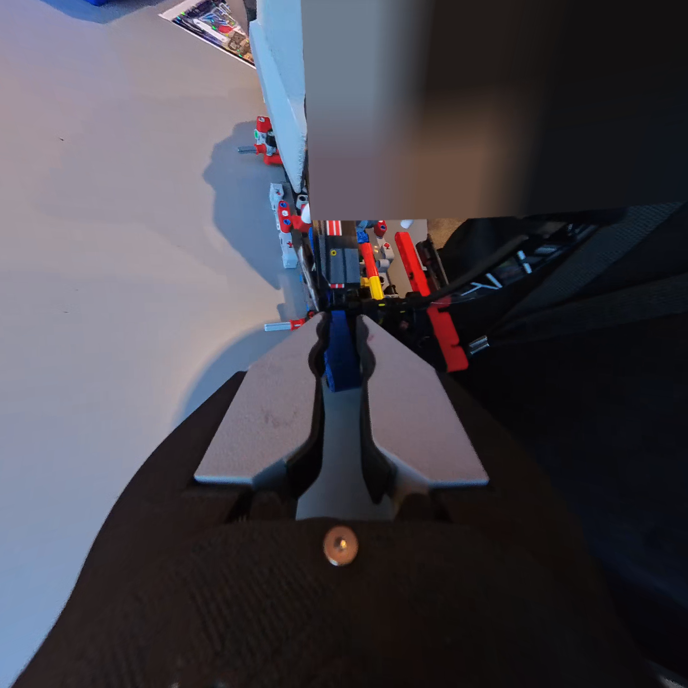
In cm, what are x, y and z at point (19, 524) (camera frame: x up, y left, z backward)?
(-7.7, 13.8, -12.3)

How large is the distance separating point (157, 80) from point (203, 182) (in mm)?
117

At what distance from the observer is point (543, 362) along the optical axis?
0.597 ft

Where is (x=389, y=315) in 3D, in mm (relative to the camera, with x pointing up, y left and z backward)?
(16, -26, -167)

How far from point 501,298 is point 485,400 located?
77 mm

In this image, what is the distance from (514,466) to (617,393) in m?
0.14

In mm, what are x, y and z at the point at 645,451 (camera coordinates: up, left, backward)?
(-57, -160, -153)

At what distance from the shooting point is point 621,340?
14.9cm

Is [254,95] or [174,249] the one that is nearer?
[174,249]

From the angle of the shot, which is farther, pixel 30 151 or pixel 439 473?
pixel 30 151

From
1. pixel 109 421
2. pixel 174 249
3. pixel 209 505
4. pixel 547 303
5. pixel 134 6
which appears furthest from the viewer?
pixel 134 6

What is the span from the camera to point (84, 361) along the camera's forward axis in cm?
15.3

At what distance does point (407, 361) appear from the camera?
0.10 metres

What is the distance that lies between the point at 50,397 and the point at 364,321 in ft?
0.52

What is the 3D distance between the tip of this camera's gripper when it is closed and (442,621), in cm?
12.4

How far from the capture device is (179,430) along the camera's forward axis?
0.07 m

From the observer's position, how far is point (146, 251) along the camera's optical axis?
7.38 inches

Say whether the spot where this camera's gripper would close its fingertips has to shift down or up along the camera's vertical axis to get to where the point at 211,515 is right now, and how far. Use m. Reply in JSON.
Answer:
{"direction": "down", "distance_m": 0.049}

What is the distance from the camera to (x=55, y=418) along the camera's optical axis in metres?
0.14

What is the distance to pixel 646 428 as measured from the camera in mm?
151

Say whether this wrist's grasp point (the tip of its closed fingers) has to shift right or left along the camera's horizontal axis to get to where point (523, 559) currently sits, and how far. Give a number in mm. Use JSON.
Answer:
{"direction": "right", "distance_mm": 32}

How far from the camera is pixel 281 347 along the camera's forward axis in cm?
10.6

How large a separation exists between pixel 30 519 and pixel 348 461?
0.15 meters

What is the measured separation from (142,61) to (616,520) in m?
0.49

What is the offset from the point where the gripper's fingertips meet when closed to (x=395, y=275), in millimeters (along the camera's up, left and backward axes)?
(45, -45, -99)

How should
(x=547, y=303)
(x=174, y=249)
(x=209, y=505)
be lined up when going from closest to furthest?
(x=209, y=505) < (x=547, y=303) < (x=174, y=249)
